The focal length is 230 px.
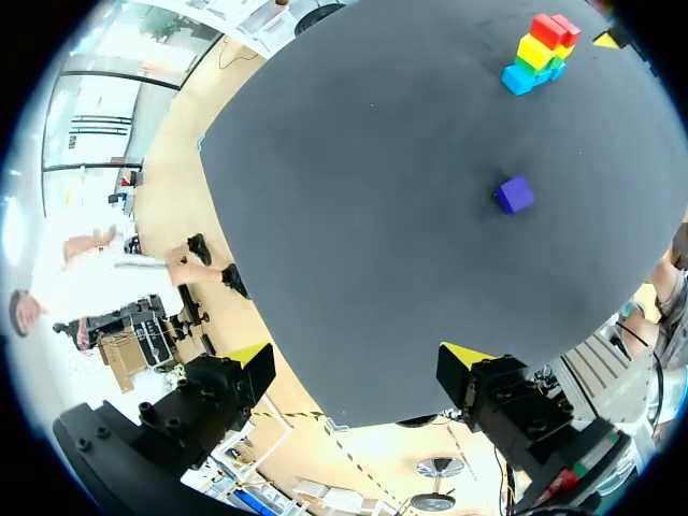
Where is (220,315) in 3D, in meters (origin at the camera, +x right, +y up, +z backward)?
(-1.115, -0.439, -1.617)

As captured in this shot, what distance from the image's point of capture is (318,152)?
0.28m

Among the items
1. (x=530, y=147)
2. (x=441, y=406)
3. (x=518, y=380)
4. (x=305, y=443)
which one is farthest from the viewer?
(x=305, y=443)

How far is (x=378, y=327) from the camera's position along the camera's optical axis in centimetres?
28.0

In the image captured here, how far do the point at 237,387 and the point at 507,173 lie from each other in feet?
0.95

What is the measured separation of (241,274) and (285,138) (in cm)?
23.9

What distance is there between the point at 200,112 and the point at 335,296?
244.4cm

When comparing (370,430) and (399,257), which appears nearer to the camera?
(399,257)

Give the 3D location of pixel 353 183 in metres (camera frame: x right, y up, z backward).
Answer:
(-0.002, 0.097, -0.265)

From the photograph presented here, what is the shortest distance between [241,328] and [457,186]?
5.723 ft

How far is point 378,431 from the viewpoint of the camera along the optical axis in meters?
1.25

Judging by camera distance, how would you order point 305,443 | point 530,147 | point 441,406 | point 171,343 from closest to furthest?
point 530,147 < point 441,406 < point 305,443 < point 171,343

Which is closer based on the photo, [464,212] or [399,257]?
[464,212]

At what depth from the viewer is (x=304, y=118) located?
10.84 inches

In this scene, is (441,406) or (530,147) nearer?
(530,147)

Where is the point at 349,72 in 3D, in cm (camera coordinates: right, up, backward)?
(-0.7, 27.3, -24.0)

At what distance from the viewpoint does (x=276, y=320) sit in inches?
13.56

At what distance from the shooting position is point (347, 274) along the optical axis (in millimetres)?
285

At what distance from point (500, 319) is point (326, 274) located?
0.23 m

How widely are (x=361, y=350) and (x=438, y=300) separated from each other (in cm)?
12.5

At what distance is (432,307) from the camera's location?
0.823 ft

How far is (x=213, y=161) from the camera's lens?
363 mm

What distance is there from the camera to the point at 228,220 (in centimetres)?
36.0
